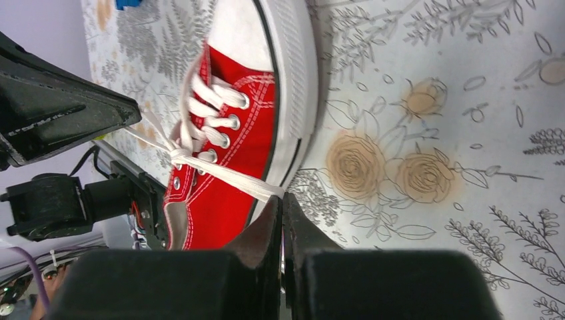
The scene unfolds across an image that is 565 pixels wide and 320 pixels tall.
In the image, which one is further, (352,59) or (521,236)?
(352,59)

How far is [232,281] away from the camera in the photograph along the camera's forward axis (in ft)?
0.113

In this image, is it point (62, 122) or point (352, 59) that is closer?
point (352, 59)

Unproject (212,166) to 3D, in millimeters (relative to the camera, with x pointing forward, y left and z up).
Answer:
(174, 44, -2)

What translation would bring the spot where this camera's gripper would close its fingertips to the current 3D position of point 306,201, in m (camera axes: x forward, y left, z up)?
(0.058, -0.016, -0.009)

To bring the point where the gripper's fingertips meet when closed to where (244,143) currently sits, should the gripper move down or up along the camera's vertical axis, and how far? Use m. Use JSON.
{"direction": "up", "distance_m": 0.031}

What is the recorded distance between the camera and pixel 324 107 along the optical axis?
18.2 centimetres

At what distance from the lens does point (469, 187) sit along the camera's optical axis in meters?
0.132

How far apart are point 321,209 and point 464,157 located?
9.5 cm

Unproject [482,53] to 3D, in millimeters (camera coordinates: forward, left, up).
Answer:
(120, -83, 46)

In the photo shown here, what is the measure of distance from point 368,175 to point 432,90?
5.7 cm

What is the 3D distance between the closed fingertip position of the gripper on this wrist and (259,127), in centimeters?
5.3

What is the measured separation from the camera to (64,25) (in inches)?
23.22

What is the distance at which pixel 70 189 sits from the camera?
408mm

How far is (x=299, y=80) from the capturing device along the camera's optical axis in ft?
0.533

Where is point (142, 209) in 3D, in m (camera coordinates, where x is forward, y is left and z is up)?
(0.452, 0.226, -0.072)

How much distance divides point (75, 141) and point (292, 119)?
0.539ft

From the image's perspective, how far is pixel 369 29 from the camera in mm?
152

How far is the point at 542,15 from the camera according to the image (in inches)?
4.15

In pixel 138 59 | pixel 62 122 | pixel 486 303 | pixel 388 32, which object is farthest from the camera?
pixel 138 59

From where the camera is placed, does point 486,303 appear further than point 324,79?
No

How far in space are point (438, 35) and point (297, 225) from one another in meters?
0.108

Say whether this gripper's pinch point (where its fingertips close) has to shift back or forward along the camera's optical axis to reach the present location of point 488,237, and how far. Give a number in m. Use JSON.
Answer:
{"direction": "back", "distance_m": 0.020}

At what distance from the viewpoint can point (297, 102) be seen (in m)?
0.166

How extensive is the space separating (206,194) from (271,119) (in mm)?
73

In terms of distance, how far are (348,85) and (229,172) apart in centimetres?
8.5

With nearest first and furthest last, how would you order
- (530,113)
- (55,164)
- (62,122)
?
1. (530,113)
2. (62,122)
3. (55,164)
